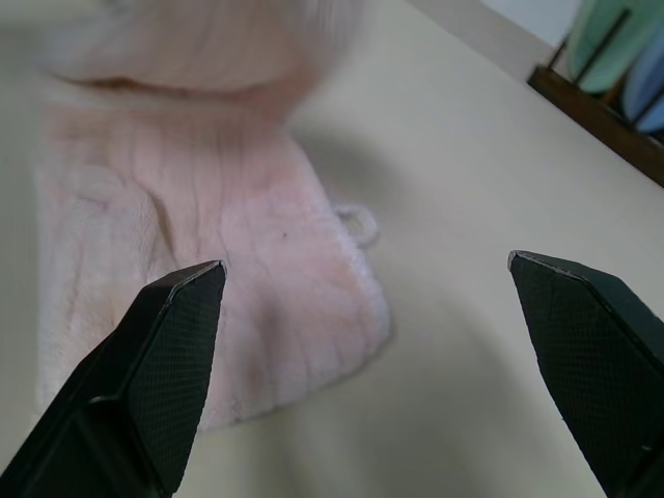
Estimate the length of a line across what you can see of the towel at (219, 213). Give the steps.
True span ~ 12.7 cm
Opposite edges: (40, 215), (334, 213)
Apparent span = sqrt((334 - 40)**2 + (215 - 213)**2) = 294 px
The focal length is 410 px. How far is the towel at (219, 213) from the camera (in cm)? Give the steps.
Distance = focal length * true span / apparent span = 410 * 12.7 / 294 = 17.7 cm
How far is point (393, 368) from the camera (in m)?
0.157
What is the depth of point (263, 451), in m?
0.127
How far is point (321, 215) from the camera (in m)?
0.204
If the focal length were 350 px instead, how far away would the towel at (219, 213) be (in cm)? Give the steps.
Distance = focal length * true span / apparent span = 350 * 12.7 / 294 = 15.1 cm
